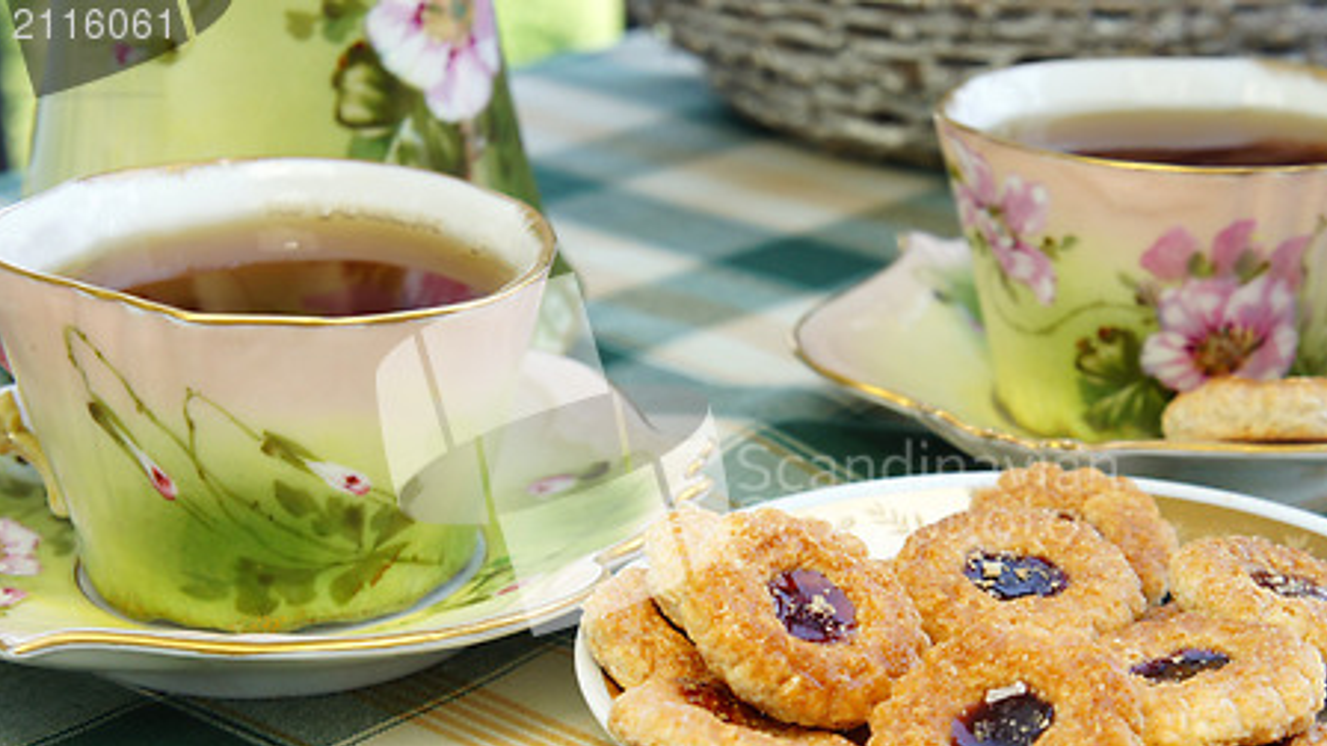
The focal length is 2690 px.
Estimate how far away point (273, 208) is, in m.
0.56
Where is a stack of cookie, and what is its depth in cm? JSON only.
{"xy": [993, 667], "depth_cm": 45.6}
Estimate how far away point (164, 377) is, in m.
0.49
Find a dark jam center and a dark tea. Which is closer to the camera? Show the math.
Dark jam center: pixel (1002, 729), depth ≈ 45.0 cm
Dark tea: pixel (297, 270), depth ≈ 55.4 cm
Comparison: 45.0 < 55.4
Closer: dark jam center
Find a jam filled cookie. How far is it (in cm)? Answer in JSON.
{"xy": [1005, 741], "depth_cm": 44.8}
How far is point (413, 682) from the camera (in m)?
0.52
